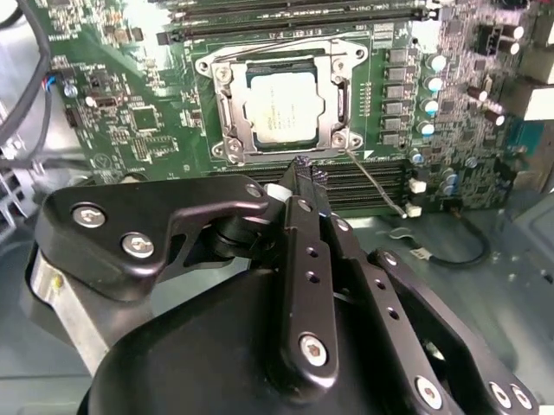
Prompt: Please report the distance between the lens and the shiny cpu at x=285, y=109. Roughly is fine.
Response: 21cm

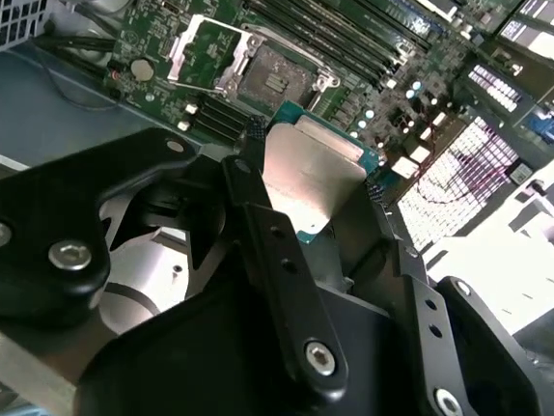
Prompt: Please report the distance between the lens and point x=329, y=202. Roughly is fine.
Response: 15cm

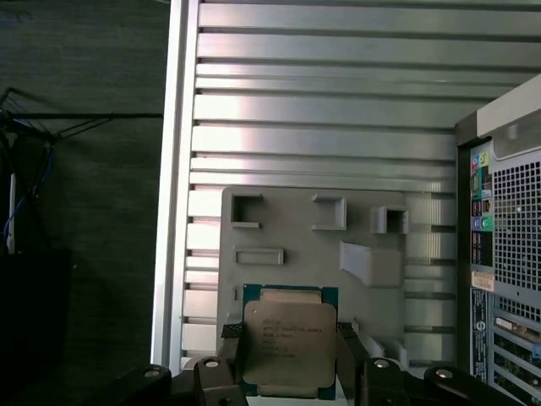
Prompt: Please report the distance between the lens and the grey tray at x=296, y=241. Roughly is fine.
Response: 39cm

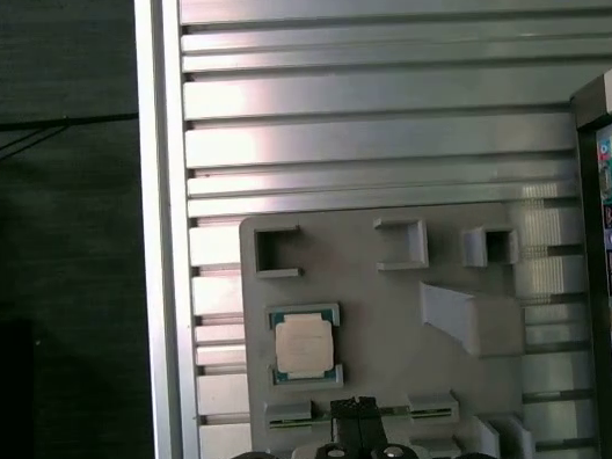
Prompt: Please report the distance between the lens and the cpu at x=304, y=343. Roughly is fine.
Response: 35cm

